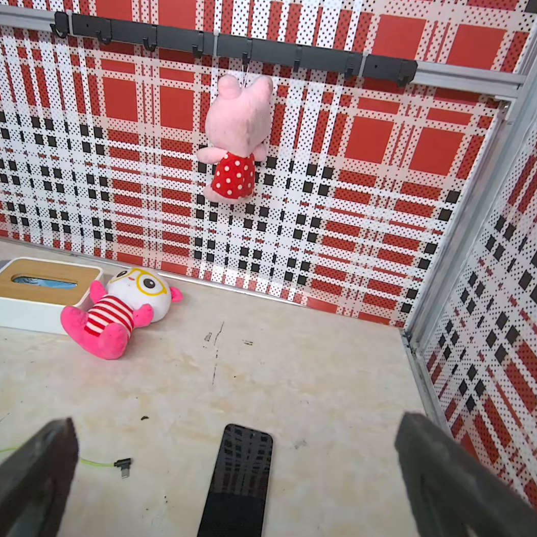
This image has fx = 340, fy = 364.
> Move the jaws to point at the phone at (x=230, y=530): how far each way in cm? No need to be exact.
0 centimeters left; 35 centimeters down
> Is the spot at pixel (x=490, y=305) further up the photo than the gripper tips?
yes
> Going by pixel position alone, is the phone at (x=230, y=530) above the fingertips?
no
